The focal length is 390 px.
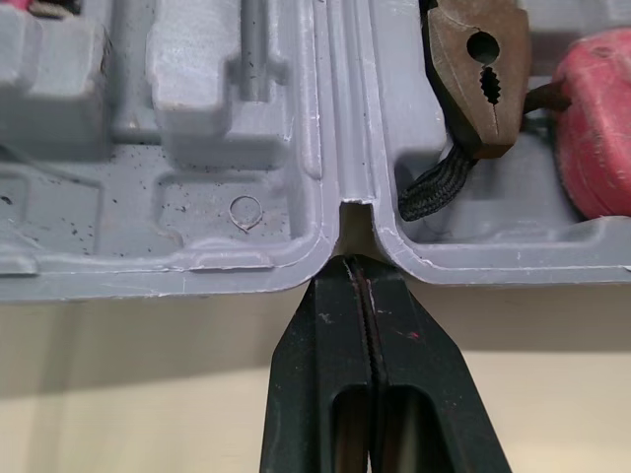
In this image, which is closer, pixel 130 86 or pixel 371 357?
pixel 371 357

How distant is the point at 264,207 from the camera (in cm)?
10.1

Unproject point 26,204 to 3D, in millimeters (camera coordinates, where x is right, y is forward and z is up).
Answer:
(-72, 94, 8)

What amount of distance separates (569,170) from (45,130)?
0.132 m

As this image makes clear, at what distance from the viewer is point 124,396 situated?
9.0 centimetres

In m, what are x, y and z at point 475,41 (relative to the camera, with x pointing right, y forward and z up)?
(0.040, 0.098, 0.050)

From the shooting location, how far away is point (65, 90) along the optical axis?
0.084 metres

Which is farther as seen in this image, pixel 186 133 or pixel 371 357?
pixel 186 133

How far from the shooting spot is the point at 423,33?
0.099 meters

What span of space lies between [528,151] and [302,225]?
7.2 cm

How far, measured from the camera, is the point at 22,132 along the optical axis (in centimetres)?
9.0

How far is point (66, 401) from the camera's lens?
0.090 meters

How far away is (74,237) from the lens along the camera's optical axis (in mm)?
94

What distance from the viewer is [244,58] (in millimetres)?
101

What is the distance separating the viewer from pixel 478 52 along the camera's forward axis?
9.9cm

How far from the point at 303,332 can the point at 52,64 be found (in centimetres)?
8.1

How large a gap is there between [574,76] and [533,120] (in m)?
0.015

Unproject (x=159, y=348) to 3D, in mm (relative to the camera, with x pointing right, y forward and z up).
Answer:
(-38, 93, -27)

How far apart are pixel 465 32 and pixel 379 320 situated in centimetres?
7.7

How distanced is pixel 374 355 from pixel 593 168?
0.252 ft

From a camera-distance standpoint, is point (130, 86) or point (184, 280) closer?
point (184, 280)
